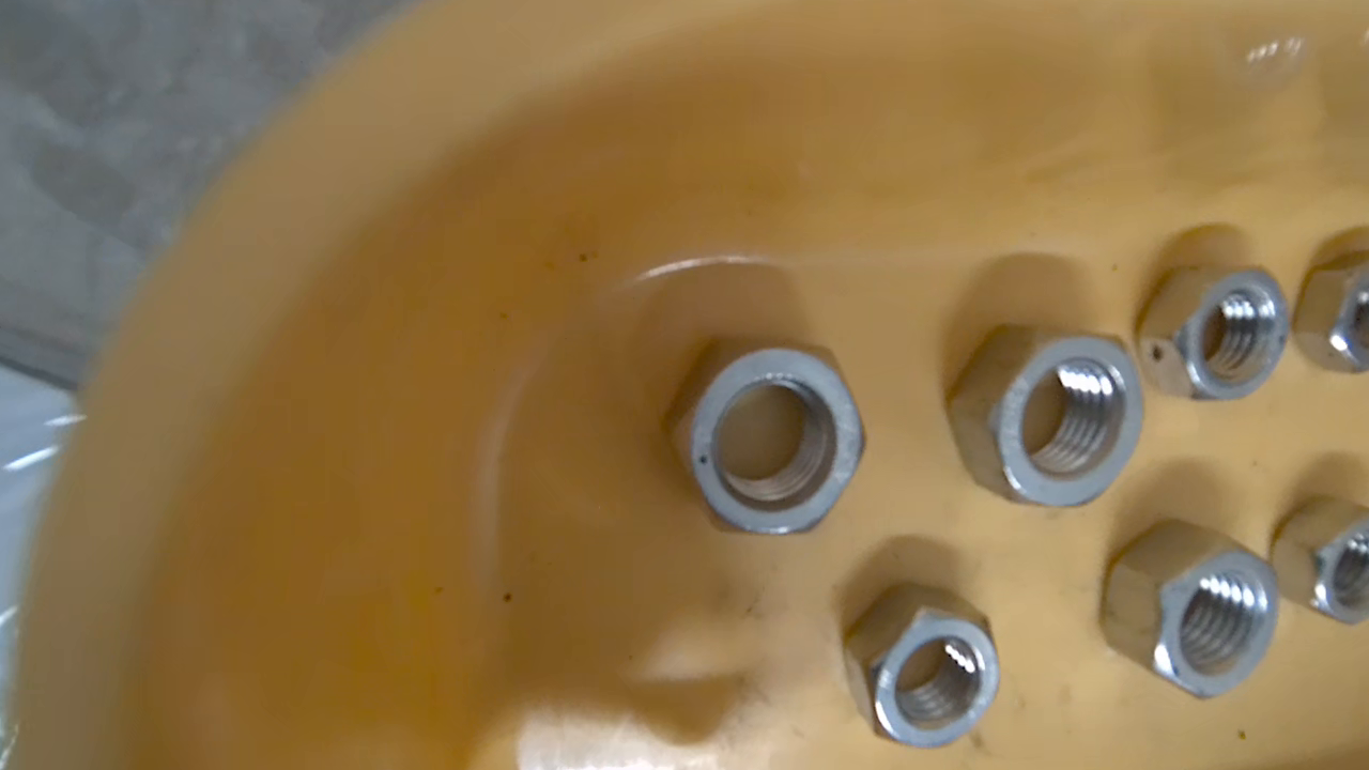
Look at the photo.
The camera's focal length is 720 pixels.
Q: Tell me the distance between the camera and the silver nut at (1187, 615). (Unit: meters) Answer in JSON.
A: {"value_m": 0.120}
Q: To pick up the silver nut at (1187, 615), how wide is it across, in meters? Answer in JSON.
A: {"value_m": 0.029}
